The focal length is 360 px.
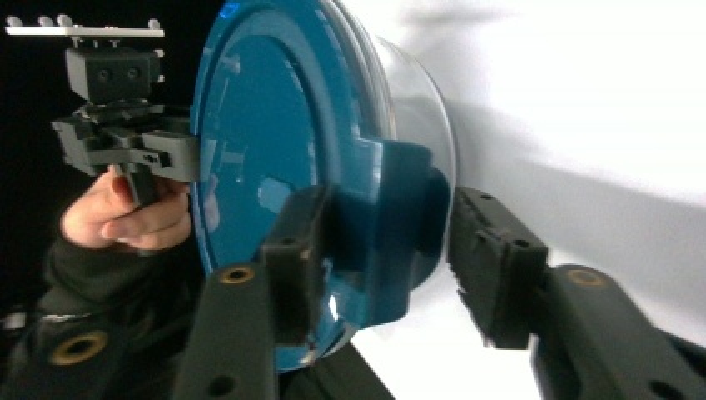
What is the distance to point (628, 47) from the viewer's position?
108mm

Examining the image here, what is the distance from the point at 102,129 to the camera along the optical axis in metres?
0.23

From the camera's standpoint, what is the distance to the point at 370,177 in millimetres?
101

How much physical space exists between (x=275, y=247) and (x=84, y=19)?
0.47 m

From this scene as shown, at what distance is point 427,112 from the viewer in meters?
0.16

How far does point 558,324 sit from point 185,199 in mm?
288

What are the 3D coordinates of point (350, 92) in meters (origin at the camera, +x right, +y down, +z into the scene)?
(-0.001, -0.031, 0.107)

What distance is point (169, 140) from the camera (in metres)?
0.19

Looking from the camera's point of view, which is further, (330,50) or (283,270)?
(330,50)

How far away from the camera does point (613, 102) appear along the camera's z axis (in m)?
0.11

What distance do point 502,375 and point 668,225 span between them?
71 millimetres

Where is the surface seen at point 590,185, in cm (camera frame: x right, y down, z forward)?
(7.4, -0.4, 11.2)

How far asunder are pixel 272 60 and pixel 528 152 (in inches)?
3.98

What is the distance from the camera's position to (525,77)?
0.440 ft

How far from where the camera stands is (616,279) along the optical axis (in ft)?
0.34

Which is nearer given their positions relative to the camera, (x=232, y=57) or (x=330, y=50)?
(x=330, y=50)

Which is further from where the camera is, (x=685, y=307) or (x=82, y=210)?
(x=82, y=210)
